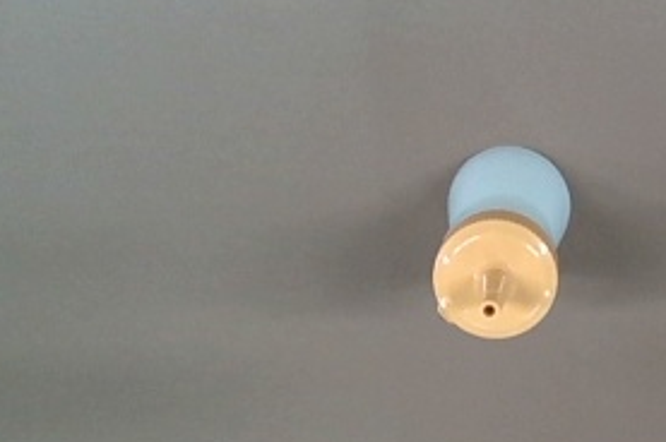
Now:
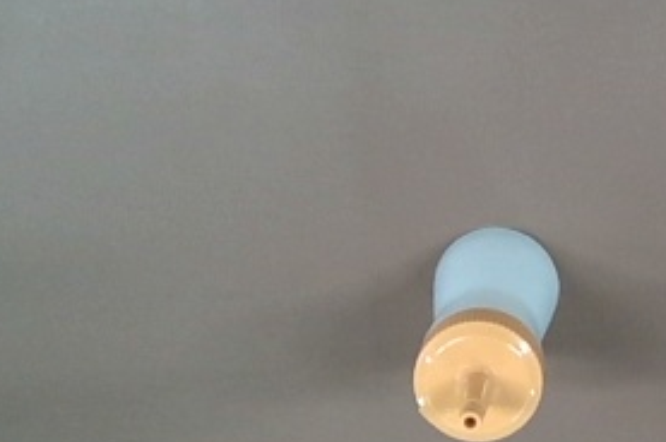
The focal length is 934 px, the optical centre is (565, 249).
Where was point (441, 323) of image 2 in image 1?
[459, 223]
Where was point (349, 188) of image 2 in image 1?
[366, 106]
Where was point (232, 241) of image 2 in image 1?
[251, 157]
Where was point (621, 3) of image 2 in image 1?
out of view
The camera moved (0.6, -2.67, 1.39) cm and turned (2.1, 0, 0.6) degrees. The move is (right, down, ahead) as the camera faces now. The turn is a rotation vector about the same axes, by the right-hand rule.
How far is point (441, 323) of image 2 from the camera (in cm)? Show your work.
In image 1: (459, 223)
Lens distortion: small
With the camera's turn undone = (459, 223) rotated by (-2.1, 0, -0.6) degrees = (459, 258)
Parallax in y = 258 - 323 = -65 px
Pixels from centre = 258 - 249 = 9 px
Depth = (focal length × move down - pixels from centre × move ahead) / parallax = (934 × (-2.67) - 9 × 1.39) / (-65) = (-2493.78 - 12.51) / (-65) = -2506.29 / (-65) = 38.6 cm
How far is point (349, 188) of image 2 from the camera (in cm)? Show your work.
In image 1: (366, 106)
Lens distortion: small
With the camera's turn undone = (366, 106) rotated by (-2.1, 0, -0.6) degrees = (366, 143)
Parallax in y = 143 - 188 = -45 px
Pixels from centre = 143 - 249 = -106 px
Depth = (focal length × move down - pixels from centre × move ahead) / parallax = (934 × (-2.67) - (-106) × 1.39) / (-45) = (-2493.78 - (-147.34)) / (-45) = -2346.44 / (-45) = 52.1 cm
